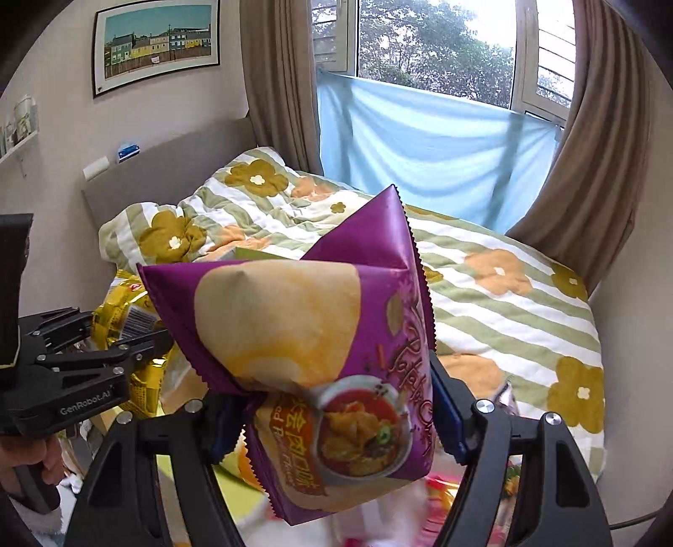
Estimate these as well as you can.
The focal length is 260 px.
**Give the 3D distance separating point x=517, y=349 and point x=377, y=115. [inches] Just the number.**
48.1

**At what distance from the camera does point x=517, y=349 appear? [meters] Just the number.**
0.556

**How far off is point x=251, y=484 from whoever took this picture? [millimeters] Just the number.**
210

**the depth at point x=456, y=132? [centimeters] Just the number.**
98.6

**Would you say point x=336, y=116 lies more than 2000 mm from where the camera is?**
no

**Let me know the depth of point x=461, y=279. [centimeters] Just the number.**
74.8

